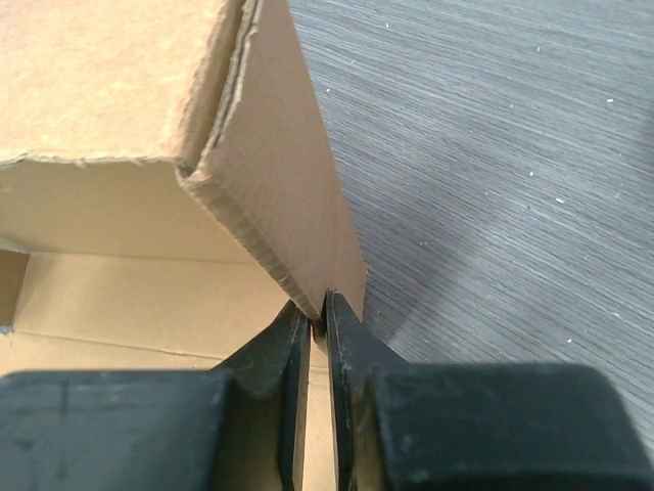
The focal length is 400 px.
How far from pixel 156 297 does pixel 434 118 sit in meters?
0.21

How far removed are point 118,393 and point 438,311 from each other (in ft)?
0.69

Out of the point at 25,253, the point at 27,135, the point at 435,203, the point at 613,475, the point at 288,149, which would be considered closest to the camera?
the point at 613,475

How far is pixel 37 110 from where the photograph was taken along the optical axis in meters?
0.08

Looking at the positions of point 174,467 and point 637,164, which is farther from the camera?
point 637,164

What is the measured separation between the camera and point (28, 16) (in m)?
0.09

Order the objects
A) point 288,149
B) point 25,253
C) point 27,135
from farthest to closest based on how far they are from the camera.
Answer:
point 25,253
point 288,149
point 27,135

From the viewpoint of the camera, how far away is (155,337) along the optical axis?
9.62 inches

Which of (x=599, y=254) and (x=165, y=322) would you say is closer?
(x=599, y=254)

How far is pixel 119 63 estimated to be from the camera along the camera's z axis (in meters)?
0.08

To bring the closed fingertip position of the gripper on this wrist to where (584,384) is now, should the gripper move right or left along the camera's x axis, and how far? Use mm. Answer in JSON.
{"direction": "right", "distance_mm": 24}

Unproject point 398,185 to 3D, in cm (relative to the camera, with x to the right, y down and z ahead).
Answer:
(4.8, -4.1, 25.5)

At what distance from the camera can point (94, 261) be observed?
26.4 cm

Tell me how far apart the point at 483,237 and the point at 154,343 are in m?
0.20

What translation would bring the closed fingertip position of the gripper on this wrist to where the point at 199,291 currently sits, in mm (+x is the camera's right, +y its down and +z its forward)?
(-72, 7, 93)

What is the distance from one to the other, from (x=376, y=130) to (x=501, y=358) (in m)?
0.16

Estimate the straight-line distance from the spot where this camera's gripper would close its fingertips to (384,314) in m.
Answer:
0.10

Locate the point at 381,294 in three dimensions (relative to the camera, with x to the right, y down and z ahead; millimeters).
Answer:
(36, 26, 240)

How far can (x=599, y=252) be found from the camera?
0.669ft

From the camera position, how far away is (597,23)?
0.770 ft

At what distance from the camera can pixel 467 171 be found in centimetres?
24.0

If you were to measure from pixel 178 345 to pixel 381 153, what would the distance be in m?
0.18

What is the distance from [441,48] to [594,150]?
118mm

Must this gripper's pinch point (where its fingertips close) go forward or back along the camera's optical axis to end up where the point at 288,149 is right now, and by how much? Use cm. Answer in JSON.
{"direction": "back", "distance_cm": 4.6}

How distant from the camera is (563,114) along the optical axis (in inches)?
8.99

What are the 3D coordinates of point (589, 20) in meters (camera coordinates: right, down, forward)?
(0.159, -0.136, 0.237)

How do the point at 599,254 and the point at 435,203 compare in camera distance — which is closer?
the point at 599,254
